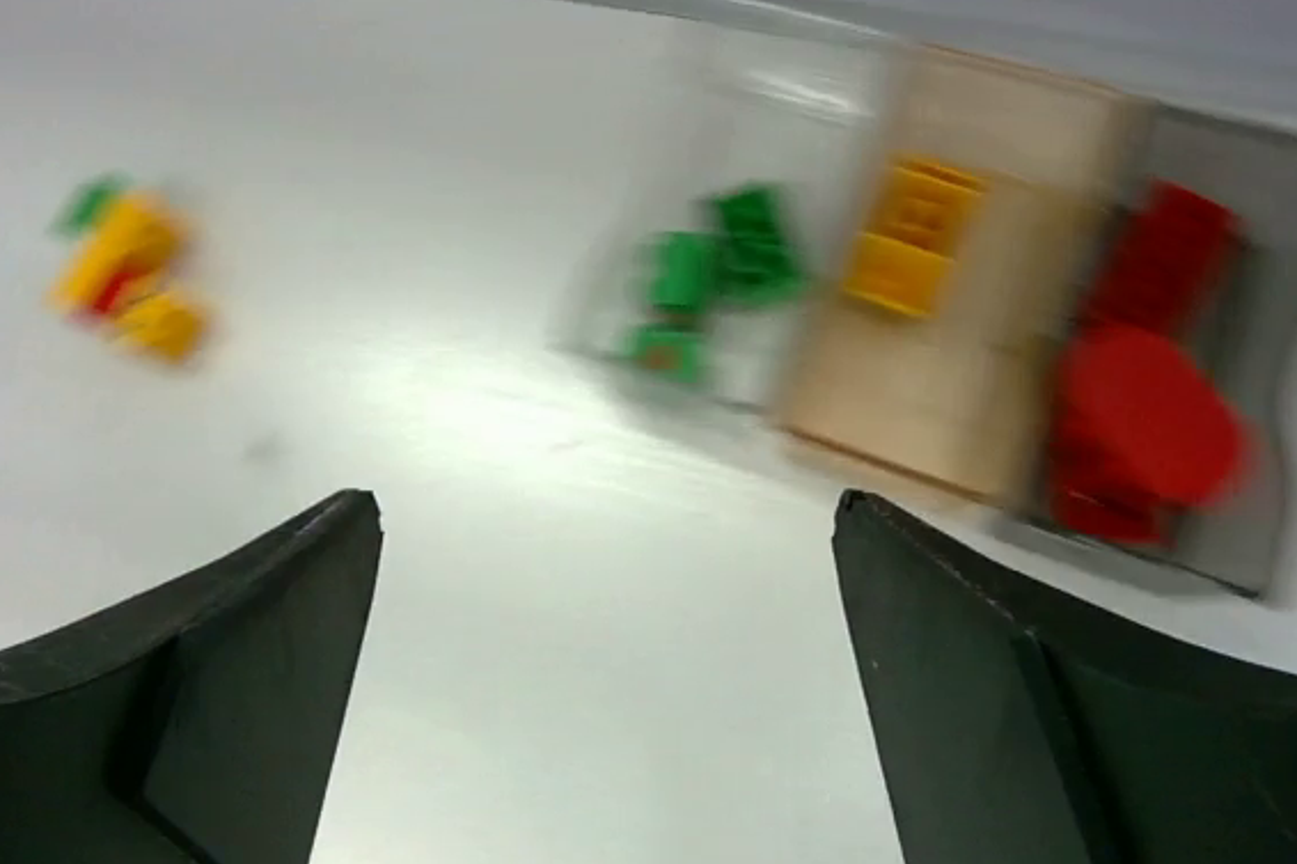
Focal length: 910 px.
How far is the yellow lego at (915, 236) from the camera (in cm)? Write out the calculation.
Physical size ≈ 3.4 cm
Endpoints: (871, 217), (955, 254)
Size in pixels = √((955 − 871)² + (254 − 217)²) = 92 px
Depth = focal length × physical size ÷ size in pixels = 910 × 3.4 ÷ 92 = 33.6 cm
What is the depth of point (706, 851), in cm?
33.3
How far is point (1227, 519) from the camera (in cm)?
32.7
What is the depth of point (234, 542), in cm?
40.1
